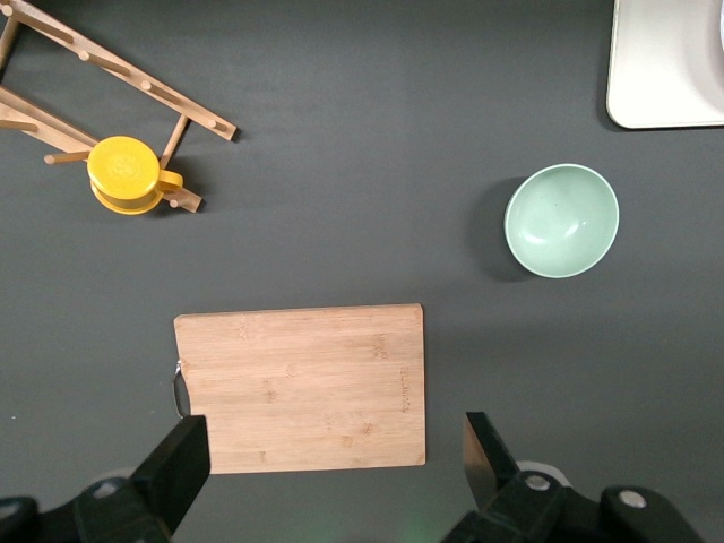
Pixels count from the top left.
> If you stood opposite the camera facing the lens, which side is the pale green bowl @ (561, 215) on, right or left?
Left.
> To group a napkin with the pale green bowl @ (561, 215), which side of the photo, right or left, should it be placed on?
Right.
